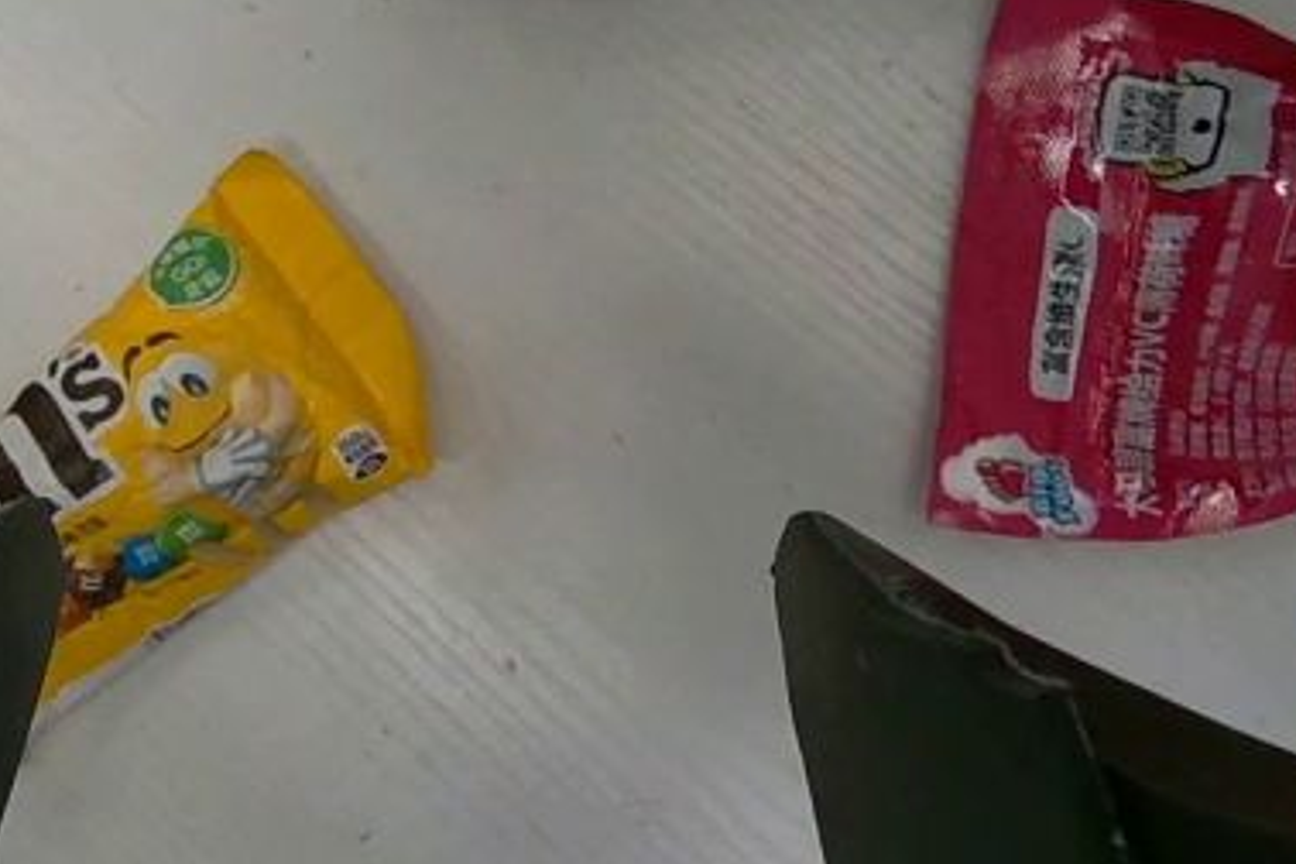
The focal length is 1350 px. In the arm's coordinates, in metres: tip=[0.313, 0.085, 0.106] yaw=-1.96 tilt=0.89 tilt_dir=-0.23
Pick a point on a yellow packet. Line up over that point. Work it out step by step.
Yellow packet: at (245, 399)
Where the gripper would land: (533, 479)
Offset right in the image ~ -0.046 m
Offset up in the image ~ 0.015 m
Image right, in the arm's axes = (cos(yaw), sin(yaw)) = (cos(-1.96), sin(-1.96)) = (-0.379, -0.925)
Image up, in the arm's axes = (-sin(yaw), cos(yaw)) = (0.925, -0.379)
Move = offset right * image right + offset up * image up = -0.046 * (-0.379, -0.925) + 0.015 * (0.925, -0.379) = (0.031, 0.037) m
Target = tip + move = (0.313, 0.085) + (0.031, 0.037) = (0.344, 0.122) m
Length of the move = sqrt(0.031**2 + 0.037**2) = 0.048 m
Lined up before the move (within 0.02 m)? 0.048 >= 0.02, so no
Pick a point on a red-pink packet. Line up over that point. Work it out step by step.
Red-pink packet: at (1249, 255)
Where the gripper would land: (533, 479)
Offset right in the image ~ 0.112 m
Offset up in the image ~ 0.038 m
Image right, in the arm's axes = (cos(yaw), sin(yaw)) = (cos(-1.96), sin(-1.96)) = (-0.379, -0.925)
Image up, in the arm's axes = (-sin(yaw), cos(yaw)) = (0.925, -0.379)
Move = offset right * image right + offset up * image up = 0.112 * (-0.379, -0.925) + 0.038 * (0.925, -0.379) = (-0.007, -0.118) m
Target = tip + move = (0.313, 0.085) + (-0.007, -0.118) = (0.306, -0.033) m
Length of the move = sqrt((-0.007)**2 + (-0.118)**2) = 0.118 m
Lined up before the move (within 0.02 m)? 0.118 >= 0.02, so no
